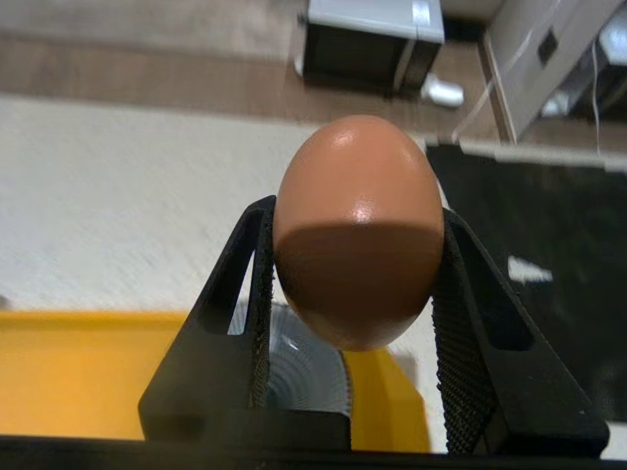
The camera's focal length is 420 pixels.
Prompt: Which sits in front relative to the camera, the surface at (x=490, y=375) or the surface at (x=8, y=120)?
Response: surface at (x=490, y=375)

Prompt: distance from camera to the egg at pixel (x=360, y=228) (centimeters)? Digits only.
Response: 8.9

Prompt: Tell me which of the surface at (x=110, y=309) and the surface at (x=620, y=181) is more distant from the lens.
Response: surface at (x=620, y=181)

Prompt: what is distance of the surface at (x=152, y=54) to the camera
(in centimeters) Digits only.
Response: 167.3

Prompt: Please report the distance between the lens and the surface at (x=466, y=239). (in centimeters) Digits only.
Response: 10.3

